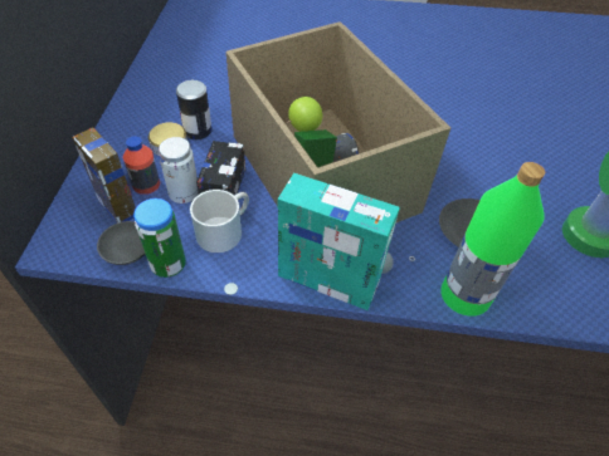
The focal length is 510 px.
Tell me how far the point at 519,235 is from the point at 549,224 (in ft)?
1.207

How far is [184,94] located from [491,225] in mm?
679

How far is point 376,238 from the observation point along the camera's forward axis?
2.452 ft

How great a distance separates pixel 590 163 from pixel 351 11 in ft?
2.637

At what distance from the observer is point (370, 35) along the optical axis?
4.803 feet

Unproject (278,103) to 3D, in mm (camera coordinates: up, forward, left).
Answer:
(282, 1155, 59)

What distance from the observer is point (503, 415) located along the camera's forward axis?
1696 millimetres

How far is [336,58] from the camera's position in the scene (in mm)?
1133

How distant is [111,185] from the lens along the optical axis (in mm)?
919

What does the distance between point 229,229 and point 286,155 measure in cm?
17.1

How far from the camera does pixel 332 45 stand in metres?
1.110

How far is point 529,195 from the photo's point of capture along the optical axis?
70.0 centimetres

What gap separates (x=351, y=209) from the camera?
2.510 ft

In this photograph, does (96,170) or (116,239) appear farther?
(116,239)

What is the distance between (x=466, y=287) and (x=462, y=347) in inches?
42.87

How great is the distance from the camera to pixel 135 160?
0.987 metres

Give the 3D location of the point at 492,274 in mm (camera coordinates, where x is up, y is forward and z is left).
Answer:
(-72, 802, -289)

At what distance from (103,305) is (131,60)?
0.668 meters

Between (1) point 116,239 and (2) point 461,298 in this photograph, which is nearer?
(2) point 461,298

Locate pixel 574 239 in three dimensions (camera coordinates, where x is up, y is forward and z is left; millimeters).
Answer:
(-21, 992, -508)
